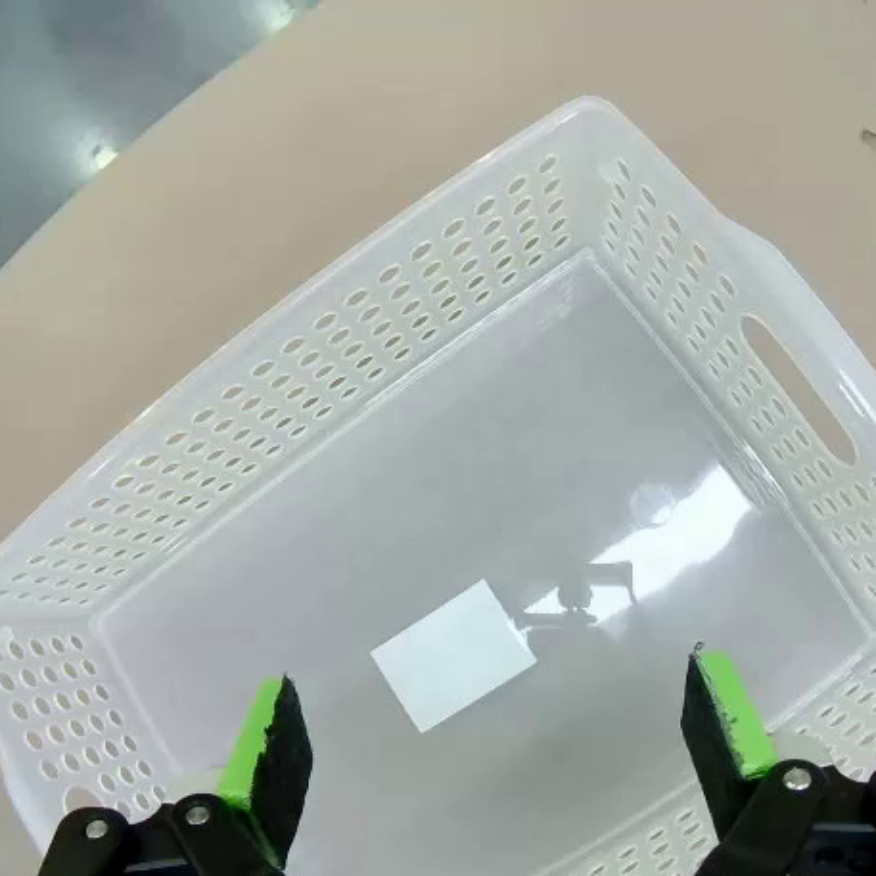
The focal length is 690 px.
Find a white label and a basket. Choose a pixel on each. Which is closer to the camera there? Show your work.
White label: at (451, 656), depth: about 24.3 cm
Basket: at (432, 286), depth: about 22.1 cm
Compare the depths: 22.1 < 24.3
Closer to the camera: basket
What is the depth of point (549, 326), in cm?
25.3
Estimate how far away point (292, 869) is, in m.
0.24
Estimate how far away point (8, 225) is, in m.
1.38
